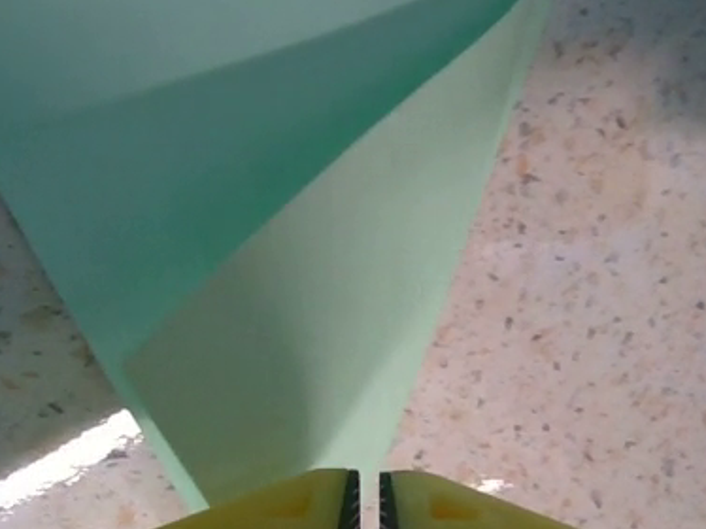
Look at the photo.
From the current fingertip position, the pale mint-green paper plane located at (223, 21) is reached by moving 21 millimeters left, 53 millimeters up and 36 millimeters forward.
